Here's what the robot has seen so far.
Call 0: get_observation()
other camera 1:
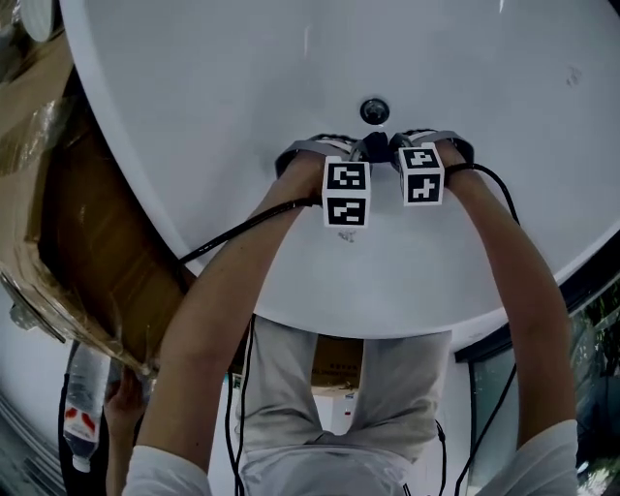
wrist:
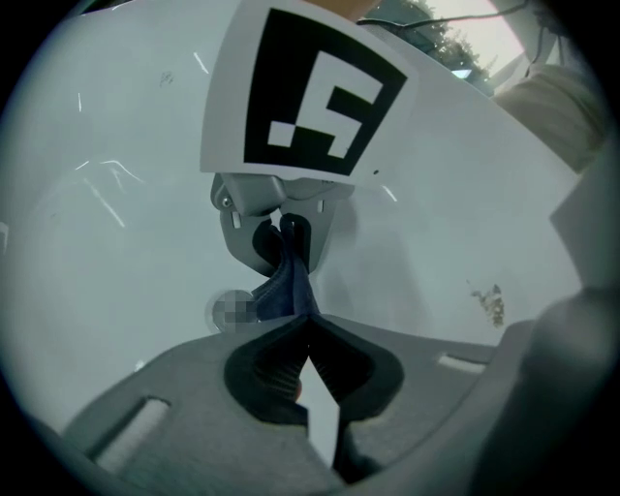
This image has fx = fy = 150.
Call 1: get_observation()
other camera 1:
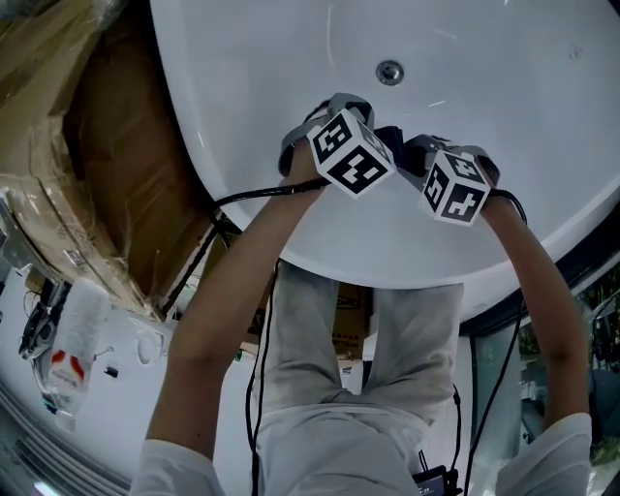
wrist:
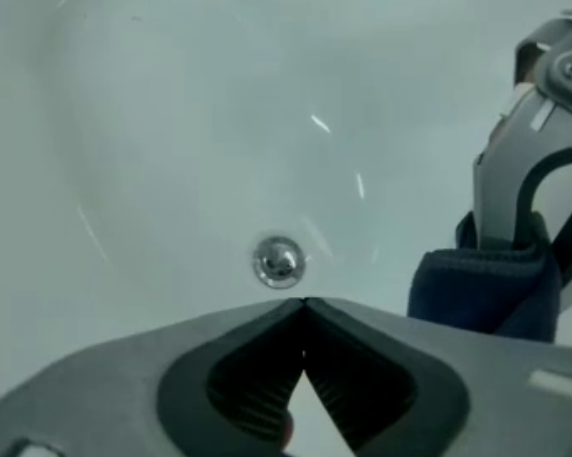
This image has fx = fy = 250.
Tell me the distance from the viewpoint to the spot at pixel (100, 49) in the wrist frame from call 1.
Approx. 0.348 m
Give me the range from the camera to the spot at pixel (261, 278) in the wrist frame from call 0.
Approx. 0.218 m
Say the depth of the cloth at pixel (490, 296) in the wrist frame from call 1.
Approx. 0.088 m
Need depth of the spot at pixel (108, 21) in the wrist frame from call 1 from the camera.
Approx. 0.355 m
